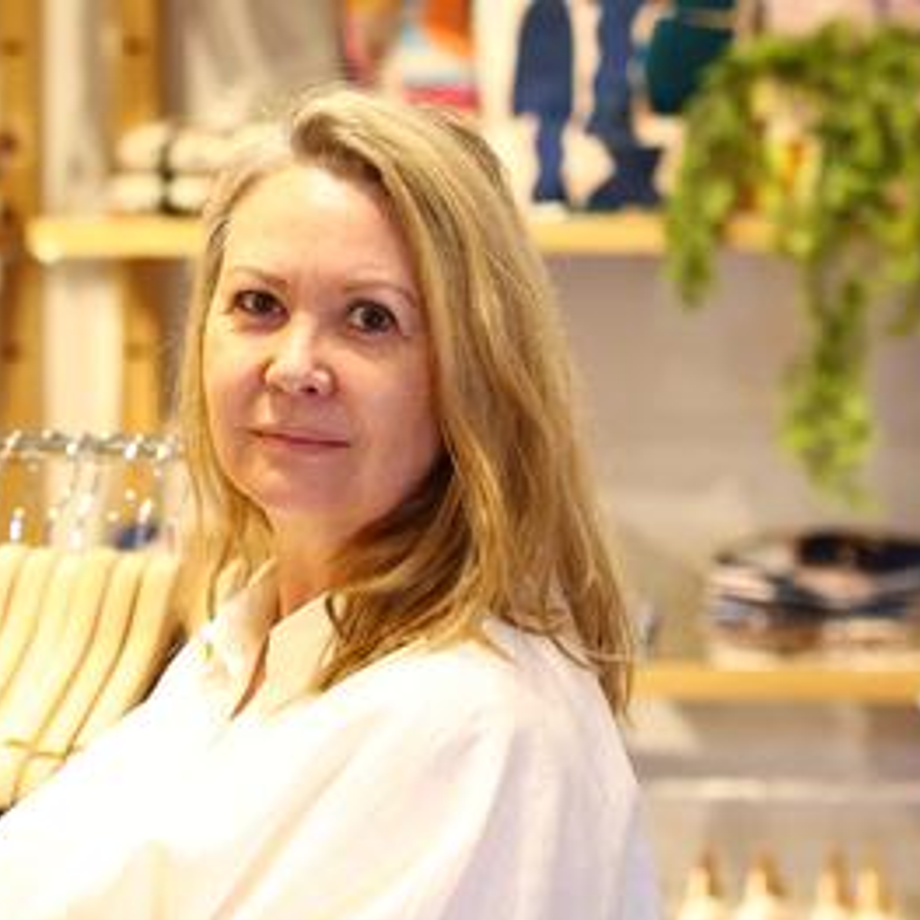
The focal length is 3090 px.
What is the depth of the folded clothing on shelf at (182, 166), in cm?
396.5
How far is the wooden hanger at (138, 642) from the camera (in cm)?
262.1
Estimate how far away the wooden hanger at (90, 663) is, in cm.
260.7
